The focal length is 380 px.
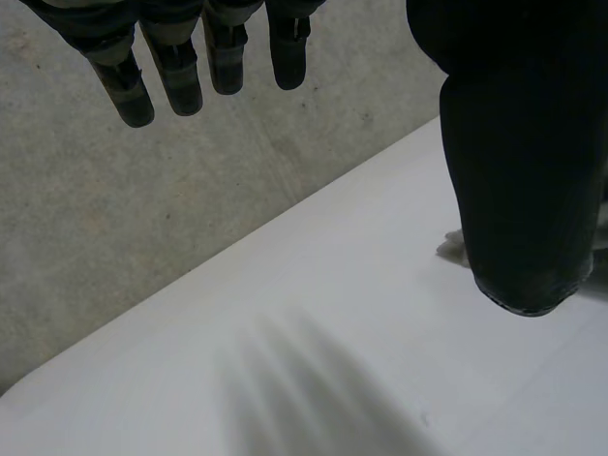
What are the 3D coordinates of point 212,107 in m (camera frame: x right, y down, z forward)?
(-0.153, -0.201, 0.637)

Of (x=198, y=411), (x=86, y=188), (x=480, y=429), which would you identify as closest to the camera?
(x=480, y=429)

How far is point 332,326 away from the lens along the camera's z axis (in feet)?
1.198

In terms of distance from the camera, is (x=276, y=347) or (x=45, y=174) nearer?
(x=276, y=347)

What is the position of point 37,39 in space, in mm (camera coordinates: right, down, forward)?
(-374, -265, 530)

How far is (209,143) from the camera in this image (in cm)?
64.5

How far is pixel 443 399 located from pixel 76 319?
57.9 centimetres

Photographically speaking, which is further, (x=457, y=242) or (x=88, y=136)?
(x=88, y=136)

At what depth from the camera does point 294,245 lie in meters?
0.566

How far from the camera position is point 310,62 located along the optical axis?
69.2 cm

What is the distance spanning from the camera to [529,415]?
0.221m

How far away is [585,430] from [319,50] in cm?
66.9

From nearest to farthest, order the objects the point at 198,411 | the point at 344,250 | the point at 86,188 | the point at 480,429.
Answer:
the point at 480,429 < the point at 198,411 < the point at 344,250 < the point at 86,188

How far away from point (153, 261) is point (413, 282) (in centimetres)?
44.8

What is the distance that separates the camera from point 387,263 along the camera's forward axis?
421 millimetres

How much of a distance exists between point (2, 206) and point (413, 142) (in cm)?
69.0

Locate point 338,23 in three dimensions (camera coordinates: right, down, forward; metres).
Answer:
(0.063, -0.378, 0.702)

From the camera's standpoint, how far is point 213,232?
67.0 cm

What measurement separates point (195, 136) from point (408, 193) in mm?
358

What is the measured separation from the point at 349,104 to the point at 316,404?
587 millimetres

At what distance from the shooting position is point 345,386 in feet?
0.972

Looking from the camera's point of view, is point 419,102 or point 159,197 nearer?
point 159,197

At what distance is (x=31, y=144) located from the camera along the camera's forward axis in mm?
546
